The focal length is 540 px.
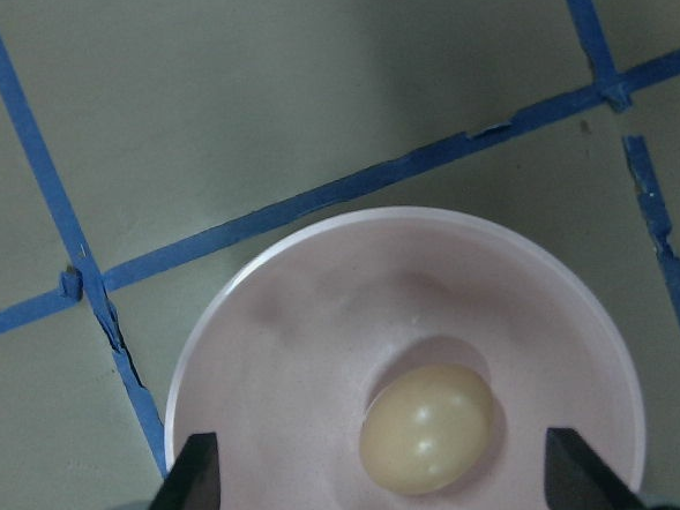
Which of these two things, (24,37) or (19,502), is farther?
(19,502)

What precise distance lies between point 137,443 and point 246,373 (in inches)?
3.15

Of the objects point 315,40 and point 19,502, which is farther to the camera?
point 19,502

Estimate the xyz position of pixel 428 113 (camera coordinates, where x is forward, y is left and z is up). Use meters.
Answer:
(0.223, -0.037, 0.059)

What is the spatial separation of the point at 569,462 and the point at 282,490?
11.8 cm

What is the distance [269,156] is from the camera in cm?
22.7

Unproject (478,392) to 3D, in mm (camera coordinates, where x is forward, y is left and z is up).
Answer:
(205, -53, -53)

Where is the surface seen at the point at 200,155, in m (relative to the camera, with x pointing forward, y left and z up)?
(0.227, 0.059, 0.043)

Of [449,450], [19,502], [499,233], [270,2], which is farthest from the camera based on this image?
[19,502]

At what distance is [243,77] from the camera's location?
224mm

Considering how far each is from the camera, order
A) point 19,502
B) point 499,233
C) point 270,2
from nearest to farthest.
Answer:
point 499,233, point 270,2, point 19,502

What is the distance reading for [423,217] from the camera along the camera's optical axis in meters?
0.157

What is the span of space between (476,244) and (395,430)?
7.8 cm

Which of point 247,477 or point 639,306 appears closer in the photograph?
point 247,477

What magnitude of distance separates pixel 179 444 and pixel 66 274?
10.4 centimetres

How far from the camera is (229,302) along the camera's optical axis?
16.6 centimetres

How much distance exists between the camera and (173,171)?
0.748ft

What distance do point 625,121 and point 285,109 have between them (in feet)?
0.461

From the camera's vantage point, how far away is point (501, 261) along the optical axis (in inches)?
6.91

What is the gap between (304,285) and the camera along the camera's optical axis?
0.199 meters

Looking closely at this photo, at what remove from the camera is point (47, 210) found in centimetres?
23.1

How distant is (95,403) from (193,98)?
14.1 centimetres

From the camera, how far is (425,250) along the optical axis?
0.646 ft
